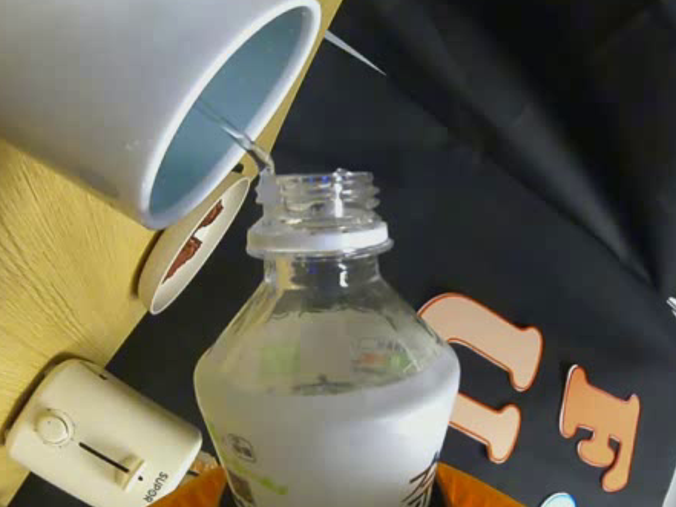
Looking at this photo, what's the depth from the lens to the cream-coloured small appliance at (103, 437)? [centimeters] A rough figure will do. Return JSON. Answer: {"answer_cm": 34}
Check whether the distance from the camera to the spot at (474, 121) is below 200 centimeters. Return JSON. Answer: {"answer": true}
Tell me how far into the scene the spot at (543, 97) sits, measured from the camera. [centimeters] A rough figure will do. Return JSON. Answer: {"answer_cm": 88}
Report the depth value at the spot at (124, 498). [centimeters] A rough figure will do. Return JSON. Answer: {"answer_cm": 34}
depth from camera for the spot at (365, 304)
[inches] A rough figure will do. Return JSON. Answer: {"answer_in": 4}
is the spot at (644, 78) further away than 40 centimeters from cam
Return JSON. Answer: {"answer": true}
